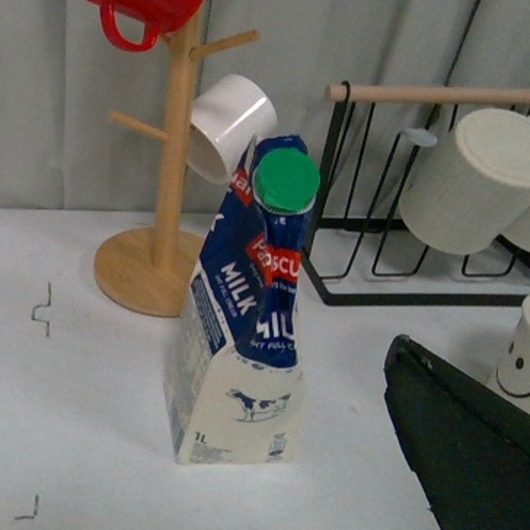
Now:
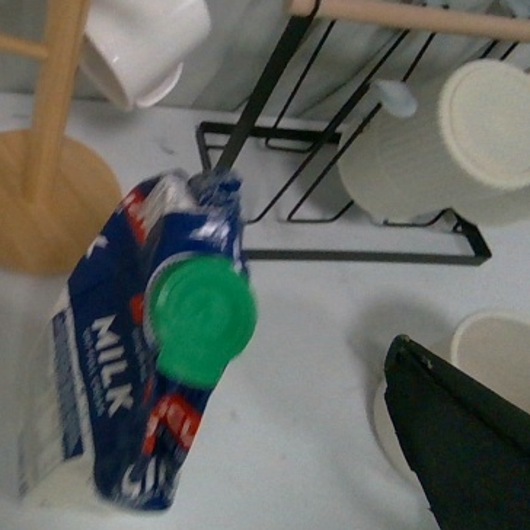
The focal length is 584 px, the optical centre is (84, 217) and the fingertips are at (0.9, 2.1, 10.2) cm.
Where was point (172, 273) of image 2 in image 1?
[265, 160]
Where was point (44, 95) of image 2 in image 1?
[166, 169]
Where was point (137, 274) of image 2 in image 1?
[248, 228]
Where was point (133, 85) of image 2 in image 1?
[229, 157]
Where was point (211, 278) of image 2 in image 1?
[289, 156]
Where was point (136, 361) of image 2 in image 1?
[255, 281]
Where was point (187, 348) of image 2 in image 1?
[279, 190]
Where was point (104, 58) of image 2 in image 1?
[207, 139]
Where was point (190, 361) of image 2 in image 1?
[282, 196]
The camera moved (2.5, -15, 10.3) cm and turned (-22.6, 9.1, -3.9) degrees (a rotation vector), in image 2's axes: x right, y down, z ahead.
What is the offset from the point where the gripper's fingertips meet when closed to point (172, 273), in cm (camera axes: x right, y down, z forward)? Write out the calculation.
In image 1: (265, 160)
Lens distortion: small
With the camera's turn undone = (265, 160) rotated by (22.6, -9.1, 3.9) degrees = (194, -77)
Disparity in y = -77 − 273 = -350 px
Pixels from centre = -77 − 217 = -294 px
Depth = (focal length × move down − pixels from centre × move ahead) ÷ disparity = (584 × (-15) − (-294) × 10.3) ÷ (-350) = (-8760 − (-3028.2)) ÷ (-350) = -5731.8 ÷ (-350) = 16.4 cm
Right of the camera = (x − centre x) × depth ÷ focal length = (172 − 84) × 16.4 ÷ 584 = 2.5 cm
Down from the camera = (y − centre y) × depth ÷ focal length = (273 − 217) × 16.4 ÷ 584 = 1.6 cm
Offset = (right, down, depth) − fingertips = (2.5, 1.6, 16.4) − (0.9, 2.1, 10.2) = (1.6, -0.5, 6.2) cm
Would the fingertips close on that exact spot? no
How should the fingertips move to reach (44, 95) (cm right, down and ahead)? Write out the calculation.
In image 1: (166, 169)
Lens distortion: small
With the camera's turn undone = (166, 169) rotated by (22.6, -9.1, 3.9) degrees = (88, -79)
Disparity in y = -79 − 95 = -174 px
Pixels from centre = -79 − 217 = -296 px
Depth = (focal length × move down − pixels from centre × move ahead) ÷ disparity = (584 × (-15) − (-296) × 10.3) ÷ (-174) = (-8760 − (-3048.8)) ÷ (-174) = -5711.2 ÷ (-174) = 32.8 cm
Right of the camera = (x − centre x) × depth ÷ focal length = (44 − 84) × 32.8 ÷ 584 = -2.2 cm
Down from the camera = (y − centre y) × depth ÷ focal length = (95 − 217) × 32.8 ÷ 584 = -6.9 cm
Offset = (right, down, depth) − fingertips = (-2.2, -6.9, 32.8) − (0.9, 2.1, 10.2) = (-3.1, -9.0, 22.6) cm
Would the fingertips close on that exact spot? no
